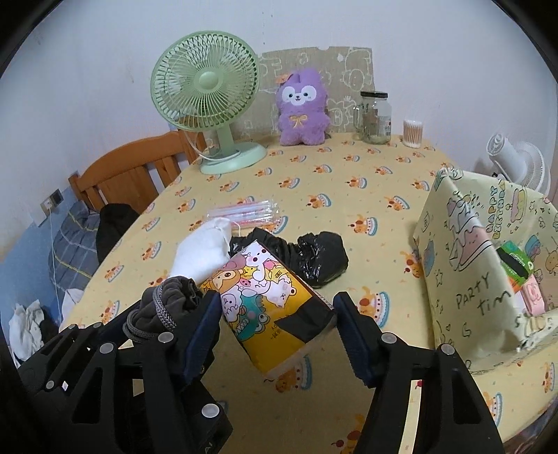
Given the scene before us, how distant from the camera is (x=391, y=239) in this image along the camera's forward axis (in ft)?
0.75

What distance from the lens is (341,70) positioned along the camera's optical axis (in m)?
0.45

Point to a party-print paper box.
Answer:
(464,272)

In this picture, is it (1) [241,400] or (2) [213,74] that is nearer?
(1) [241,400]

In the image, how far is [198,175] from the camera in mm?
487

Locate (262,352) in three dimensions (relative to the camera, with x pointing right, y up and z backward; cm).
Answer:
(-0.7, -5.3, -9.1)

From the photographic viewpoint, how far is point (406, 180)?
322 mm

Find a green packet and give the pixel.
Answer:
(517,262)

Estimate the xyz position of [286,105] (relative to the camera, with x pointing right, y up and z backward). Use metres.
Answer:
(0.025, 0.346, -0.476)

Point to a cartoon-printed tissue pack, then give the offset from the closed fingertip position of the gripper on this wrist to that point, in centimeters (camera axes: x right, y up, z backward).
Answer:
[268,300], offset (-0.5, 0.6, 2.1)

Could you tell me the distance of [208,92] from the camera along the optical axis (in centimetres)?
30.9

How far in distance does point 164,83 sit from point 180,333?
41.9 cm

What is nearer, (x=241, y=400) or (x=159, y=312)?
(x=159, y=312)

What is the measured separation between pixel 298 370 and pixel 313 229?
0.549ft

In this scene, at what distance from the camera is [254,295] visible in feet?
0.36

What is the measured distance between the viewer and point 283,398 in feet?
0.42

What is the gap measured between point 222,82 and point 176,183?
26.9 centimetres

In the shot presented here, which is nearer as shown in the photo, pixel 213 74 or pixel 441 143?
pixel 213 74

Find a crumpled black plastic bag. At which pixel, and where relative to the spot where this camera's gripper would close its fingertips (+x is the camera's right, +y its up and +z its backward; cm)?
(314, 258), offset (3.1, 2.1, -5.5)

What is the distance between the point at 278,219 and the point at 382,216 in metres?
0.14

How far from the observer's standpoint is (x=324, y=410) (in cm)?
11.5
